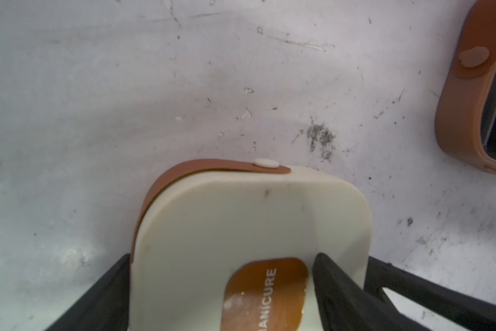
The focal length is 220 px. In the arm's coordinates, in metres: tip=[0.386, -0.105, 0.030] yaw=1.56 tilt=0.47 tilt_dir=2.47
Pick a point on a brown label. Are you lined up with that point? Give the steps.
Brown label: pixel (264, 296)
Going straight down, the gripper lands at: (227, 266)
Error right in the picture: about 0.012 m
Error up in the picture: about -0.008 m
Picture right, in the arm's axes = (cos(yaw), sin(yaw)) = (cos(1.56), sin(1.56)) = (0.011, 1.000)
Picture up, in the arm's axes = (-sin(yaw), cos(yaw)) = (-1.000, 0.011)
Move = error right * picture right + error up * picture up = 0.012 * (0.011, 1.000) + (-0.008) * (-1.000, 0.011) = (0.008, 0.012) m
Target = tip + move = (0.386, -0.105) + (0.008, 0.012) = (0.394, -0.093) m
Distance to move = sqrt(0.008^2 + 0.012^2) = 0.014 m
Lined up (within 0.02 m)? 0.014 < 0.02, so yes
